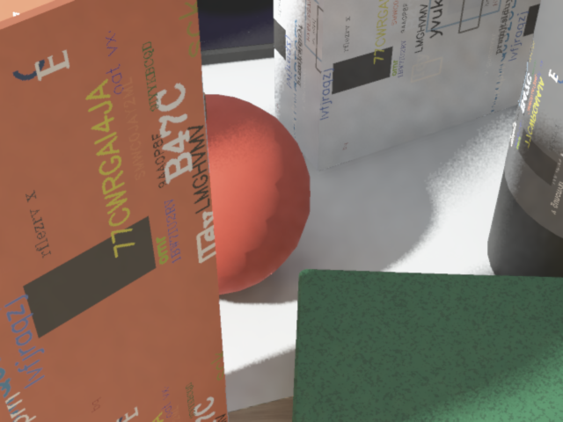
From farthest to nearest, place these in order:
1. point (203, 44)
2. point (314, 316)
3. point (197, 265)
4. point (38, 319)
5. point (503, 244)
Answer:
point (203, 44)
point (503, 244)
point (314, 316)
point (197, 265)
point (38, 319)

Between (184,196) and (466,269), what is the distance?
0.18 m

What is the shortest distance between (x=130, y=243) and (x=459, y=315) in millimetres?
126

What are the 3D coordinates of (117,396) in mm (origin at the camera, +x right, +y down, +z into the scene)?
(-38, 43, 204)

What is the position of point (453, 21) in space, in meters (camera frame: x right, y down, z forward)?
(0.070, -0.077, 0.356)

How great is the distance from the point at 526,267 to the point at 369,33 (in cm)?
10.8

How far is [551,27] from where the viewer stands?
25.9 cm

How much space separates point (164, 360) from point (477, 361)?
9.6cm

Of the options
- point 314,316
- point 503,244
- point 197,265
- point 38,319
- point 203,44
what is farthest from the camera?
point 203,44

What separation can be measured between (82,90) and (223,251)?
0.14 meters

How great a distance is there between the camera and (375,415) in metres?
0.24

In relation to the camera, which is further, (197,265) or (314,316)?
(314,316)

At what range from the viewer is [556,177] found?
0.28 m

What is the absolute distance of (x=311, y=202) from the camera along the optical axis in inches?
14.20

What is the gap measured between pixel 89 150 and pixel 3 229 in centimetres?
2.1

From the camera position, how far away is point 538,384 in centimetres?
24.9

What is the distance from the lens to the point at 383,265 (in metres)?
0.33

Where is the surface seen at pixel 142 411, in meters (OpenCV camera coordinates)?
(-0.034, 0.050, 0.215)

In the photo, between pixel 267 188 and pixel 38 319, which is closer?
pixel 38 319

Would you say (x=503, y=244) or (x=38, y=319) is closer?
(x=38, y=319)

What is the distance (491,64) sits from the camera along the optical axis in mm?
383

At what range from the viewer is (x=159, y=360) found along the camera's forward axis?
0.684ft

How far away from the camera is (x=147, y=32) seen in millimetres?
153
